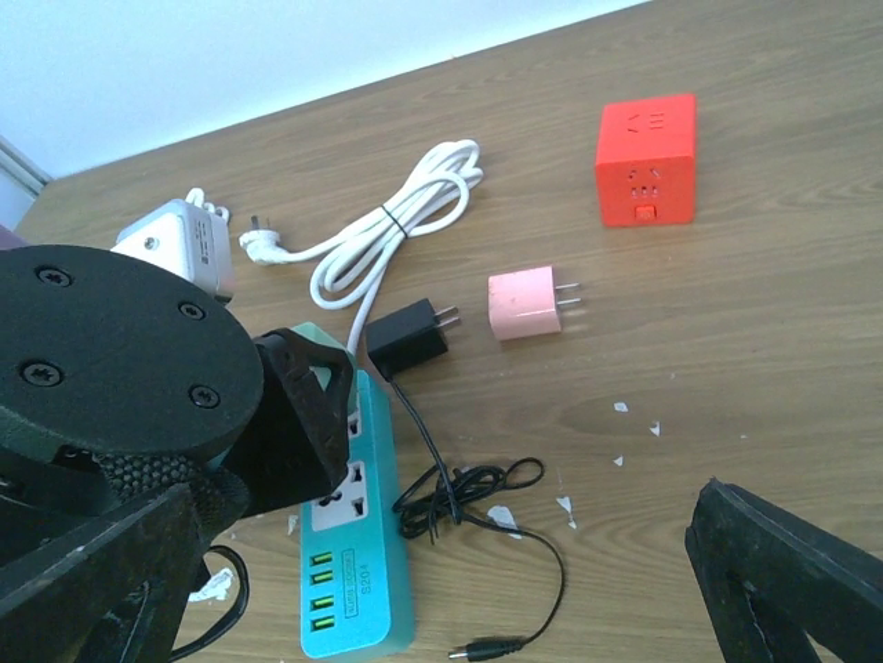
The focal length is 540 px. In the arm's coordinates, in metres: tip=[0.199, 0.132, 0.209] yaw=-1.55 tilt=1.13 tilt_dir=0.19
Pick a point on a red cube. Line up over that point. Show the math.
Red cube: at (645, 159)
Where the gripper would land: (593, 648)
Gap right in the picture ≈ 0.080 m
Gap up in the picture ≈ 0.248 m
Picture right, in the arm's axes = (cos(yaw), sin(yaw)) = (cos(-1.55), sin(-1.55)) = (0.021, -1.000)
Picture up, in the arm's axes = (-sin(yaw), cos(yaw)) = (1.000, 0.021)
Move = gap right × picture right + gap up × picture up = 0.080 × (0.021, -1.000) + 0.248 × (1.000, 0.021) = (0.250, -0.075) m
Goal = tip + move = (0.199, 0.132) + (0.250, -0.075) = (0.449, 0.057) m
Distance to move = √(0.250² + (-0.075)²) = 0.261 m
Lined up before the move (within 0.02 m)? 0.261 ≥ 0.02, so no
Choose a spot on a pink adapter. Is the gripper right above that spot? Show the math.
Pink adapter: at (522, 297)
Where the gripper would land: (593, 648)
Gap right in the picture ≈ -0.009 m
Gap up in the picture ≈ 0.189 m
Picture right, in the arm's axes = (cos(yaw), sin(yaw)) = (cos(-1.55), sin(-1.55)) = (0.021, -1.000)
Picture up, in the arm's axes = (-sin(yaw), cos(yaw)) = (1.000, 0.021)
Move = gap right × picture right + gap up × picture up = -0.009 × (0.021, -1.000) + 0.189 × (1.000, 0.021) = (0.189, 0.013) m
Goal = tip + move = (0.199, 0.132) + (0.189, 0.013) = (0.388, 0.145) m
Distance to move = √(0.189² + 0.013²) = 0.189 m
Lined up (within 0.02 m)? 0.189 ≥ 0.02, so no
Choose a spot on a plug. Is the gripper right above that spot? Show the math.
Plug: at (406, 337)
Where the gripper would land: (593, 648)
Gap right in the picture ≈ -0.085 m
Gap up in the picture ≈ 0.175 m
Picture right, in the arm's axes = (cos(yaw), sin(yaw)) = (cos(-1.55), sin(-1.55)) = (0.021, -1.000)
Picture up, in the arm's axes = (-sin(yaw), cos(yaw)) = (1.000, 0.021)
Move = gap right × picture right + gap up × picture up = -0.085 × (0.021, -1.000) + 0.175 × (1.000, 0.021) = (0.173, 0.089) m
Goal = tip + move = (0.199, 0.132) + (0.173, 0.089) = (0.372, 0.221) m
Distance to move = √(0.173² + 0.089²) = 0.195 m
Lined up (within 0.02 m)? 0.195 ≥ 0.02, so no
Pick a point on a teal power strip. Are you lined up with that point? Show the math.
Teal power strip: at (356, 604)
Where the gripper would land: (593, 648)
Gap right in the picture ≈ -0.108 m
Gap up in the picture ≈ 0.020 m
Picture right, in the arm's axes = (cos(yaw), sin(yaw)) = (cos(-1.55), sin(-1.55)) = (0.021, -1.000)
Picture up, in the arm's axes = (-sin(yaw), cos(yaw)) = (1.000, 0.021)
Move = gap right × picture right + gap up × picture up = -0.108 × (0.021, -1.000) + 0.020 × (1.000, 0.021) = (0.018, 0.108) m
Goal = tip + move = (0.199, 0.132) + (0.018, 0.108) = (0.217, 0.240) m
Distance to move = √(0.018² + 0.108²) = 0.109 m
Lined up (within 0.02 m)? 0.109 ≥ 0.02, so no
